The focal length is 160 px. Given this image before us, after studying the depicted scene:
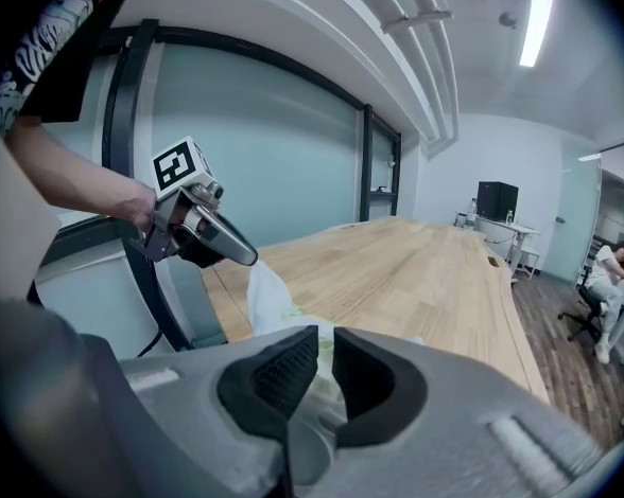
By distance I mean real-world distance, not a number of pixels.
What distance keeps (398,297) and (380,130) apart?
207.5 centimetres

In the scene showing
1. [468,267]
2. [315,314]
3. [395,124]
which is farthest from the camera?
[395,124]

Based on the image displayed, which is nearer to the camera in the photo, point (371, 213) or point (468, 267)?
point (468, 267)

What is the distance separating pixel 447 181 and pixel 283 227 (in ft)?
9.822

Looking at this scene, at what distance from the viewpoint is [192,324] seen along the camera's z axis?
2.581ft

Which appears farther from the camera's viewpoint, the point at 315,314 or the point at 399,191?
the point at 399,191

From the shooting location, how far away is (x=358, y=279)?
0.349 metres

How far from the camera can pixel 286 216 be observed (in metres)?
1.063

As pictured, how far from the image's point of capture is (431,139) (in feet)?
6.853

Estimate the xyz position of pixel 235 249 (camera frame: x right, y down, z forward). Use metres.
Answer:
(-0.101, 0.001, 0.202)

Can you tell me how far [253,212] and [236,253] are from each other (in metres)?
0.768

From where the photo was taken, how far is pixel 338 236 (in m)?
0.678

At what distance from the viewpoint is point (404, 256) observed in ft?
1.503

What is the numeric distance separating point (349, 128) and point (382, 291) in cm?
151.4

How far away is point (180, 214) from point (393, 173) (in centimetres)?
248.0

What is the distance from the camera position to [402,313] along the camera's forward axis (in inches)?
9.27

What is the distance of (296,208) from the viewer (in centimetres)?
110.3

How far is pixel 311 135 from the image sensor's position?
100.5cm

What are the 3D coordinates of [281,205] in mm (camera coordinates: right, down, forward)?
(-197, -285, 1016)

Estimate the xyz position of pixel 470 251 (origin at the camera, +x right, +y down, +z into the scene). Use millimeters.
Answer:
(641, 10, 483)

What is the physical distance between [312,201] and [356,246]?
735 mm

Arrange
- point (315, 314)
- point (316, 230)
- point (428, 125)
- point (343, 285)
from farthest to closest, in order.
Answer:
point (428, 125) → point (316, 230) → point (343, 285) → point (315, 314)

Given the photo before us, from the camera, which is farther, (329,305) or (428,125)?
(428,125)
